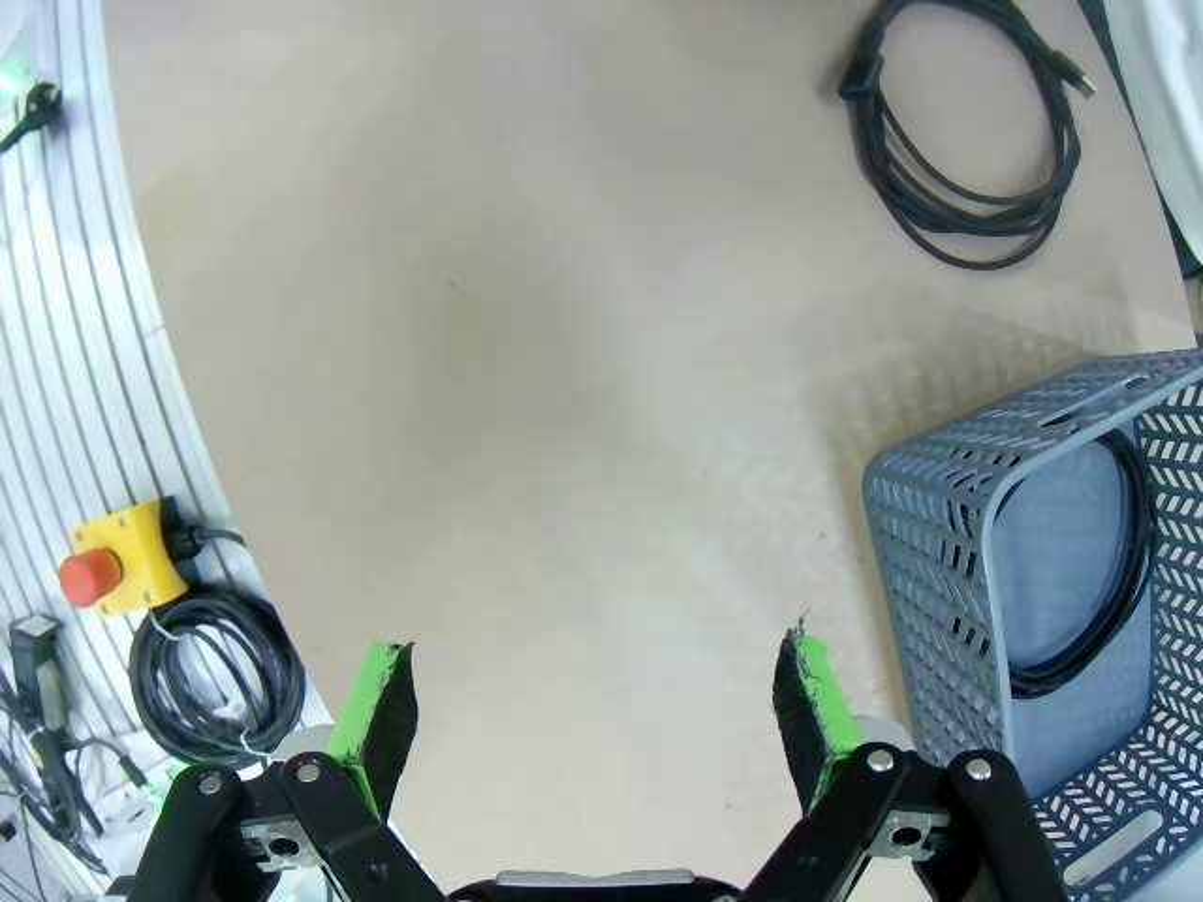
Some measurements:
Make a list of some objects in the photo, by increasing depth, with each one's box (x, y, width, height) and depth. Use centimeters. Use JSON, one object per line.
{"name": "coiled black cable", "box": [838, 0, 256, 271], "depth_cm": 30.1}
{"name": "gray plastic basket", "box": [865, 351, 338, 551], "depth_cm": 32.9}
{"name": "coiled black cable", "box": [1009, 430, 145, 269], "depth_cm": 33.2}
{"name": "coiled black cable", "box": [130, 588, 176, 181], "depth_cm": 44.7}

